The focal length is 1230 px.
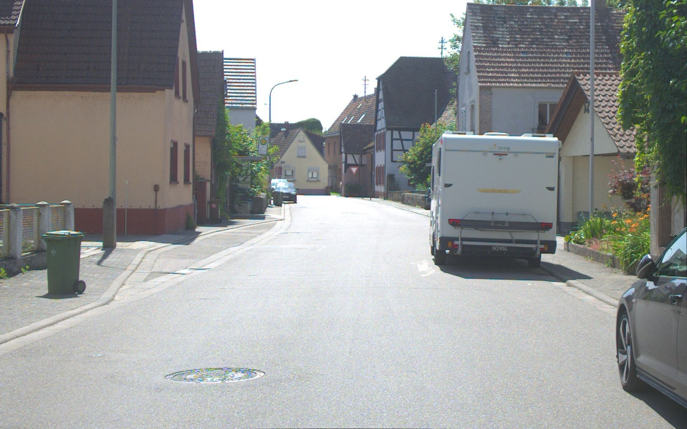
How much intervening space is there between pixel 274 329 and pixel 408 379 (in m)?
3.92

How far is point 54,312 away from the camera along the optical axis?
15.7 metres

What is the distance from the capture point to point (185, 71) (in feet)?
122

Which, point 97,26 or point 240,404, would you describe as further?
point 97,26

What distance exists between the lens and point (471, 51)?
58536 mm

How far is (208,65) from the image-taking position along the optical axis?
42.9 m

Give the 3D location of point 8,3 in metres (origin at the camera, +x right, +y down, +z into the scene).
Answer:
(-10.19, -6.28, 37.52)

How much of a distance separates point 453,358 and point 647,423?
3.29 m

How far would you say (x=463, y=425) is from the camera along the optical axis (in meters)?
8.07

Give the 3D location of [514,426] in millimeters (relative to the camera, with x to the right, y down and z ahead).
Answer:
(1134, 1406, 8024)

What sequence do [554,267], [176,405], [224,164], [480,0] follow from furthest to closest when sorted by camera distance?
[480,0] → [224,164] → [554,267] → [176,405]

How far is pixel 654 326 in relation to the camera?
27.7 ft

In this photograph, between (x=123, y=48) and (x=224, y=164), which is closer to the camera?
(x=123, y=48)

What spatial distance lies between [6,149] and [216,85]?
1417 centimetres

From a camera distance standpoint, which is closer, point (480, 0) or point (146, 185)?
point (146, 185)

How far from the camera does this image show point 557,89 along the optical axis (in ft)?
175

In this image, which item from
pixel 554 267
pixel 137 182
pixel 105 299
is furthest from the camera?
pixel 137 182

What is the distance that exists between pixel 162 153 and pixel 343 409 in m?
29.2

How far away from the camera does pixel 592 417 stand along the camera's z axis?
329 inches

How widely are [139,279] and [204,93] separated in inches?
877

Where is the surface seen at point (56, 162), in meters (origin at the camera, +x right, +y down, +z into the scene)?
(-8.55, -1.43, 36.88)

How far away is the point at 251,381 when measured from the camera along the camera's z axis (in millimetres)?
10037

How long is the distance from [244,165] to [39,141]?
15.4 metres
